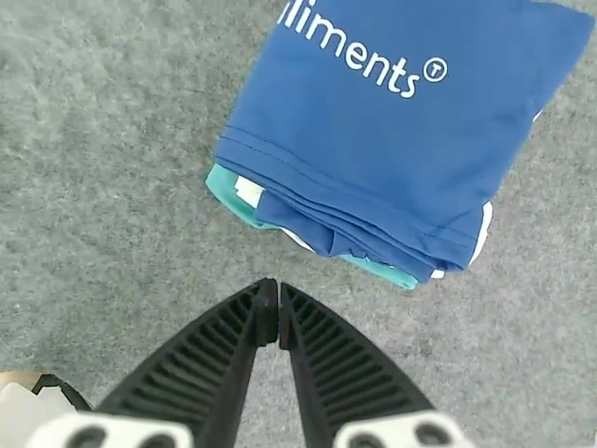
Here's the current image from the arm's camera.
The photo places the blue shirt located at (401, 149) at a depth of 23 centimetres.
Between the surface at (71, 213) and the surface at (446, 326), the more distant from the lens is the surface at (446, 326).
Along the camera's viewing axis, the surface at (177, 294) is 27 centimetres out.
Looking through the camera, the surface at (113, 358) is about 26 centimetres away.
